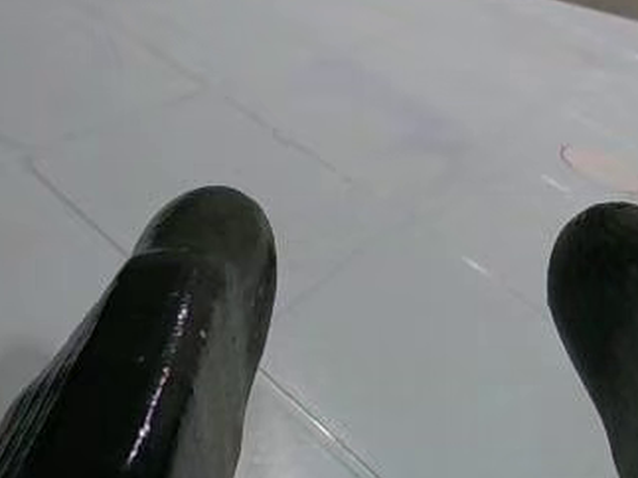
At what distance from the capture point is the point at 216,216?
96mm

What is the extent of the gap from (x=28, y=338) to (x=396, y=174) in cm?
18.4

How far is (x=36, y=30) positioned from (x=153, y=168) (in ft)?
0.428

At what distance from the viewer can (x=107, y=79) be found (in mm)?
359

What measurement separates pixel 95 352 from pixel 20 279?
0.596ft

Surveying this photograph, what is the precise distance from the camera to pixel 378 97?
0.430m

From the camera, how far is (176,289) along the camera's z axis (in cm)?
7.4

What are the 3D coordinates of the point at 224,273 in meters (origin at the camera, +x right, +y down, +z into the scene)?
(-0.009, 0.003, 0.080)

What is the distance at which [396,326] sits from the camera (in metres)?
0.264

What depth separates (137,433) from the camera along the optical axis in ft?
0.201

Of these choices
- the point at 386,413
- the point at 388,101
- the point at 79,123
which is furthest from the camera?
the point at 388,101

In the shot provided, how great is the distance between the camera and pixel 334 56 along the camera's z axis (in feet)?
1.536

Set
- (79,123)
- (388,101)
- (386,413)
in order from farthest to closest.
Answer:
1. (388,101)
2. (79,123)
3. (386,413)

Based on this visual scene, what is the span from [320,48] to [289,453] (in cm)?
31.4

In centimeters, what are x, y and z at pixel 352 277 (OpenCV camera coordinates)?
(1.2, 1.3, 28.1)

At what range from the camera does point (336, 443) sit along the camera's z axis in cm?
21.6

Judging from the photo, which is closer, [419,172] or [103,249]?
[103,249]

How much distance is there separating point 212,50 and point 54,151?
148 millimetres

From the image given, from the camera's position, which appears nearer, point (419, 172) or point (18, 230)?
point (18, 230)

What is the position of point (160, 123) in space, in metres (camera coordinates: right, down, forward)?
(-0.065, -0.048, 0.338)

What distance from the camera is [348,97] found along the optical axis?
0.418 meters

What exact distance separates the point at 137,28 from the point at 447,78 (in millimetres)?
191
